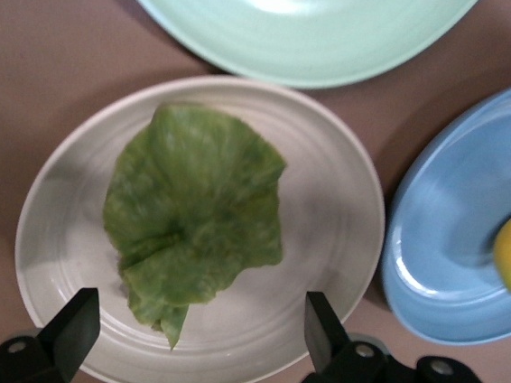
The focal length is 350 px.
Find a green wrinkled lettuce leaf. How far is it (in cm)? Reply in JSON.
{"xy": [190, 207], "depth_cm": 16.6}
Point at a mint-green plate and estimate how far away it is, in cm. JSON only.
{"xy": [301, 20], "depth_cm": 16.7}
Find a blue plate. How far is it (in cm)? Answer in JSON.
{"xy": [445, 291], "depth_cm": 26.2}
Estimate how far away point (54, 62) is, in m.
0.158
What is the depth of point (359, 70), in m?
0.163
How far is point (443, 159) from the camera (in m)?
0.216
